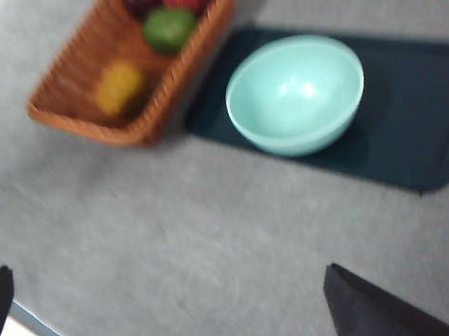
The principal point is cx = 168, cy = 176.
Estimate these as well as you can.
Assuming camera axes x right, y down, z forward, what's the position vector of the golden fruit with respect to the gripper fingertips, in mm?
(-56, -131, 358)

